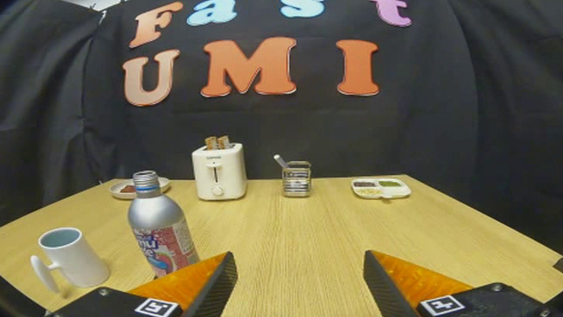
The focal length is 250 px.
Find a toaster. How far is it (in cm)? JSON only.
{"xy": [218, 171], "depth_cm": 70.8}
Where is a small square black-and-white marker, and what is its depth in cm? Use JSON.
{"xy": [155, 307], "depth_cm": 6.9}
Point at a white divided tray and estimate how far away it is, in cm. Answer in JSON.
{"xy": [380, 187], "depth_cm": 72.2}
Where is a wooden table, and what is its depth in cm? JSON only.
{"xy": [285, 244], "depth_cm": 43.5}
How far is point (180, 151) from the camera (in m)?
0.985
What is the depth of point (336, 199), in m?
0.685
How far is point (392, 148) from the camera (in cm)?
90.6
